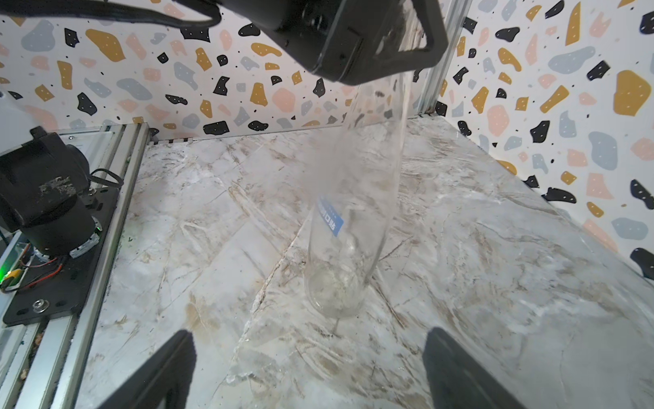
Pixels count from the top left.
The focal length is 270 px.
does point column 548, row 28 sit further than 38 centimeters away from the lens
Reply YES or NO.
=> YES.
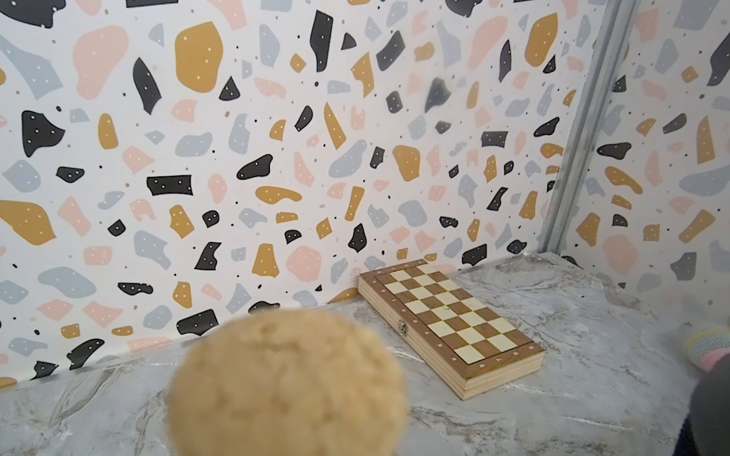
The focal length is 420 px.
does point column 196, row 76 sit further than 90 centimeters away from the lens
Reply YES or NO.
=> NO.
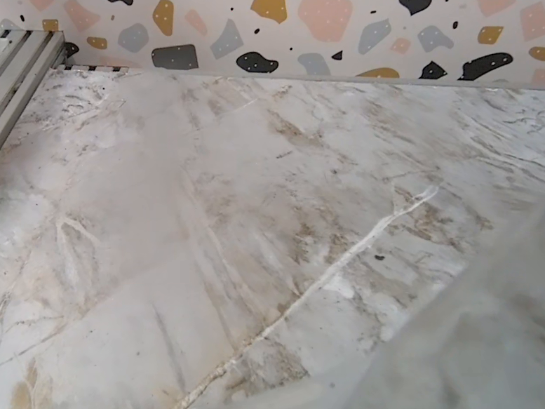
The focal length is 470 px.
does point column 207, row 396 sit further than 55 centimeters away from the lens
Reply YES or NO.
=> NO.
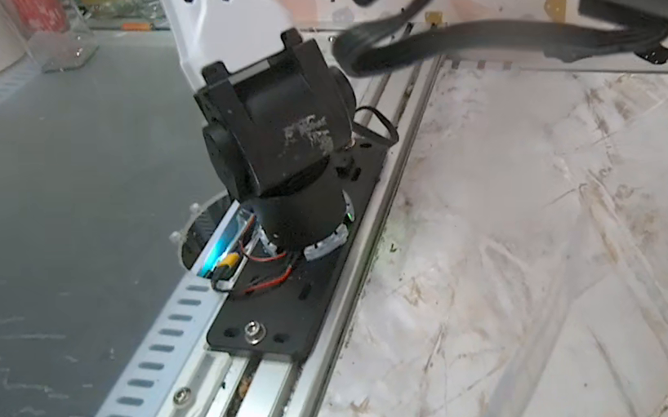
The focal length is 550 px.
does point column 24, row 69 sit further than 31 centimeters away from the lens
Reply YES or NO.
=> YES.
